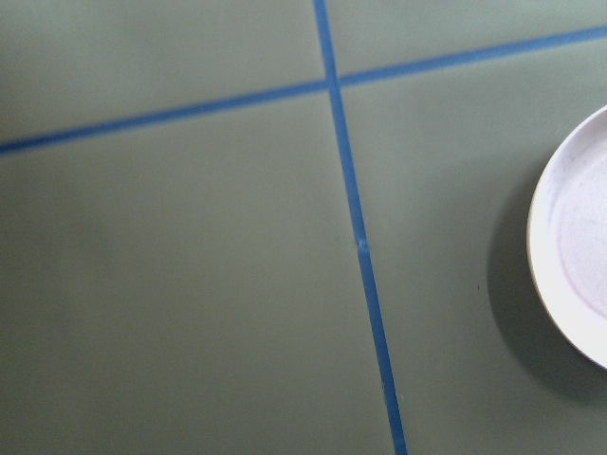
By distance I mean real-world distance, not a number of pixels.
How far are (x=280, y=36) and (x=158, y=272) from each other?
222mm

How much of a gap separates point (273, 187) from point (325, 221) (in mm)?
52

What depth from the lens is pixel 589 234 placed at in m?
0.364

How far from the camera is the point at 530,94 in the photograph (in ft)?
1.200

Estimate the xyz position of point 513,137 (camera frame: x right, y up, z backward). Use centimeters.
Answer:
(17.4, 7.7, -36.7)

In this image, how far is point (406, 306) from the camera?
0.368 m

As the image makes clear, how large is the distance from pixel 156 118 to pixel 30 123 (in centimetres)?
10.7

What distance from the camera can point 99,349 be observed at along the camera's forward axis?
1.223 ft

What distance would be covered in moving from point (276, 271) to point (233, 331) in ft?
0.203

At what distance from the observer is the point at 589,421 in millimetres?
367

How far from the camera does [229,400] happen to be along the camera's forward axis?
0.372m

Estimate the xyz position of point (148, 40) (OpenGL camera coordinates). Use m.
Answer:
(-0.130, 0.159, -0.369)

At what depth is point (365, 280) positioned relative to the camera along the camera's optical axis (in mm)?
369

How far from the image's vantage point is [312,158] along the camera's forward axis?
368 millimetres

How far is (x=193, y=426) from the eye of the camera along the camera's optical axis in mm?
372

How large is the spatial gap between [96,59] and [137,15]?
51 mm

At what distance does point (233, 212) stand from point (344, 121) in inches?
4.72

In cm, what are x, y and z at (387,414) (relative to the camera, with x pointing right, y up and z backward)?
(7.0, -15.5, -36.9)
